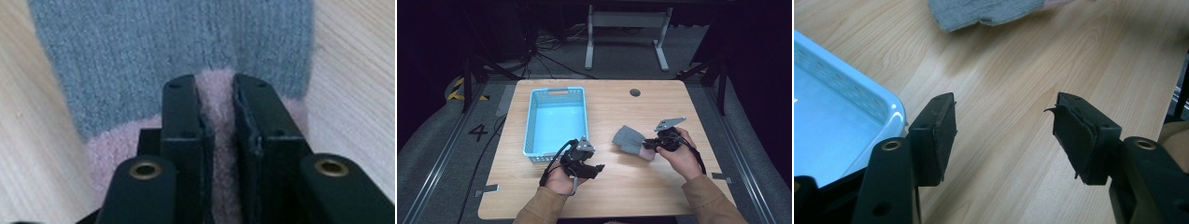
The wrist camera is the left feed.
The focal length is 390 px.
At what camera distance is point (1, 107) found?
175 mm

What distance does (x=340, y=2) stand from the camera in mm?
193

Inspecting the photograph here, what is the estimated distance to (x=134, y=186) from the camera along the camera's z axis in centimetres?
6.6

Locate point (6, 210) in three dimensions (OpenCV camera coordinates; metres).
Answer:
(-0.080, 0.041, 0.161)

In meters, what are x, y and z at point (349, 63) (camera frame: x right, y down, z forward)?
(0.071, -0.023, 0.183)

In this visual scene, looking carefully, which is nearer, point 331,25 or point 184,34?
point 184,34

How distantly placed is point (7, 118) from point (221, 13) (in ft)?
0.354

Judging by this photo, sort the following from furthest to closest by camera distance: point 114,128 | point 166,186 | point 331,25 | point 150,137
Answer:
point 331,25 → point 114,128 → point 150,137 → point 166,186

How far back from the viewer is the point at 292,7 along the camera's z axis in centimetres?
14.6

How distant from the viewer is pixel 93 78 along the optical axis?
0.419 ft

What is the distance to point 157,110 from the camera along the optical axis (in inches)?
4.90

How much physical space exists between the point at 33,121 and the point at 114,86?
6.6 centimetres

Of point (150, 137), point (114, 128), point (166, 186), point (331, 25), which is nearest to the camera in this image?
point (166, 186)

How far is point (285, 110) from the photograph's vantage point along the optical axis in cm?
8.8

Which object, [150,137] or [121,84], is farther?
[121,84]

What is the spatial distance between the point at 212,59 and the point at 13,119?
100mm

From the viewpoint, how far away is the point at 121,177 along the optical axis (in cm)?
6.8

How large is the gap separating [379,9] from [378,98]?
0.048m

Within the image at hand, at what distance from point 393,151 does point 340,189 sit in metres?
0.121

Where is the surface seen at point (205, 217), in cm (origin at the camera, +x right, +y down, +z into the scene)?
(0.2, 2.5, 9.5)

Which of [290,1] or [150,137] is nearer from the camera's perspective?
[150,137]

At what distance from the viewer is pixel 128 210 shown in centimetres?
6.0
